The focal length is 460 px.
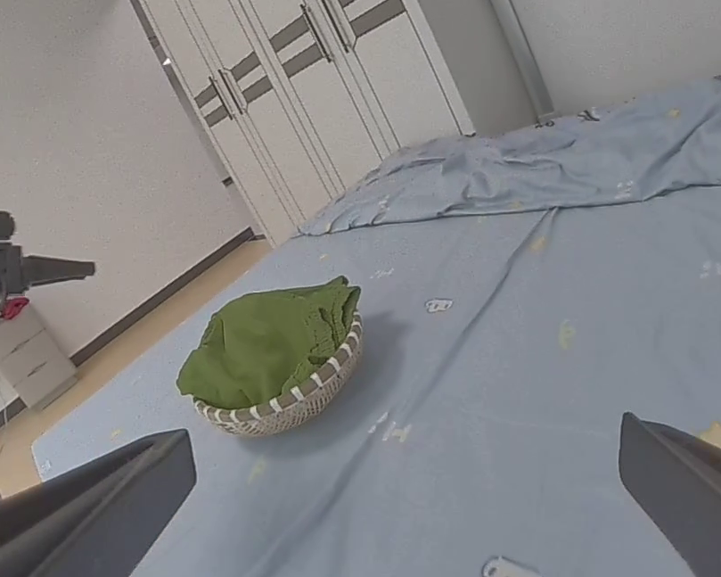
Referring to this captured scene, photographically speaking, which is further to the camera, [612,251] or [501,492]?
[612,251]

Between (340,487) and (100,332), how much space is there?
3.437 meters

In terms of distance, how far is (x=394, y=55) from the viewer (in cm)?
143.3

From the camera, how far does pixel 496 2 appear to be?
1.536m

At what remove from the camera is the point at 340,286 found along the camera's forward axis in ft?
2.310

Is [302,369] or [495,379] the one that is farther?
[302,369]

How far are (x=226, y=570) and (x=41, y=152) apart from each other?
11.759 feet

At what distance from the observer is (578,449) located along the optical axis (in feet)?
1.272

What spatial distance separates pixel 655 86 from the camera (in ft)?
4.519

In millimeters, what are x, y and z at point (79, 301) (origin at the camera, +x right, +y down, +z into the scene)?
(-2095, 155, 3213)

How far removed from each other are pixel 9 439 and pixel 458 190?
3222mm

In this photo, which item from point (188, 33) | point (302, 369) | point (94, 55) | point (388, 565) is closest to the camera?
point (388, 565)

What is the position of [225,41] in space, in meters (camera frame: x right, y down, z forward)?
(-0.640, -1.109, 1.898)

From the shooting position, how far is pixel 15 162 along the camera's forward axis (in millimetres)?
2858

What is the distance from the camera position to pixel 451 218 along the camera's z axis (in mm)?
997

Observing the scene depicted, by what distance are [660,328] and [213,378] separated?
0.551 metres

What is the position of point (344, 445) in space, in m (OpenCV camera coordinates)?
(-0.020, 0.187, 0.549)

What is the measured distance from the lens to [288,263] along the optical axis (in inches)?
49.97

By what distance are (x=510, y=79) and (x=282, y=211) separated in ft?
4.474

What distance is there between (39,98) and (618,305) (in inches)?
153.99

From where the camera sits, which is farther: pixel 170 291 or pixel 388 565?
pixel 170 291

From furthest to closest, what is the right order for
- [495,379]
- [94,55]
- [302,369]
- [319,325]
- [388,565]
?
[94,55], [319,325], [302,369], [495,379], [388,565]

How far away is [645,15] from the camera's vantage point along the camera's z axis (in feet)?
4.082
